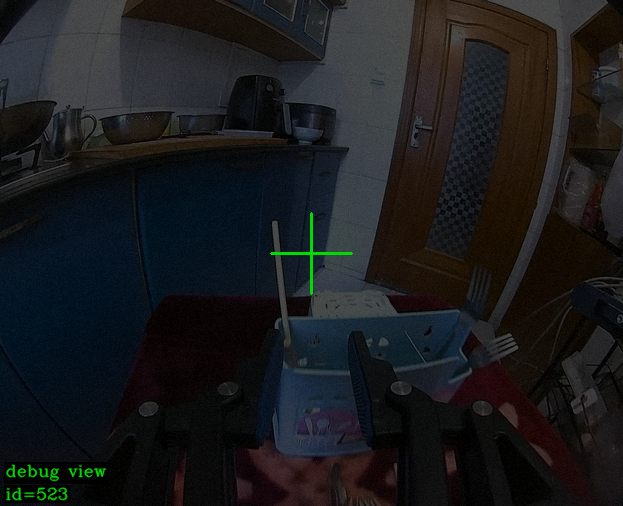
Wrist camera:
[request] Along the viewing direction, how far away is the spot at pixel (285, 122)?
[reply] 1.053 metres
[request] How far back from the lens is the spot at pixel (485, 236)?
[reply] 1.308 metres
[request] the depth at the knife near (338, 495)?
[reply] 0.172 metres
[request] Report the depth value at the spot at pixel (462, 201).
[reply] 1.327 metres
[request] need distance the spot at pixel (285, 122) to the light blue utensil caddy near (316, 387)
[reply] 1.102 metres
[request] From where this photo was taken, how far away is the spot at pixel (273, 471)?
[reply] 0.196 metres
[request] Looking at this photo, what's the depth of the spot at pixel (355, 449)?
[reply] 0.223 metres
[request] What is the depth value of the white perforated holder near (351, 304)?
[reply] 0.346 metres
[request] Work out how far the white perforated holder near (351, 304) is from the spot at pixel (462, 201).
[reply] 1.309 metres
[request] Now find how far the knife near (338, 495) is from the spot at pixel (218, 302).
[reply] 0.359 metres
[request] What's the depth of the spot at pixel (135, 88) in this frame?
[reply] 0.721 metres
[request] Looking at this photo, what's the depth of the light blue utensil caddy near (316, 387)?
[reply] 0.171 metres
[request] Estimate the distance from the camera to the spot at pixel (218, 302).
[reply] 0.446 metres
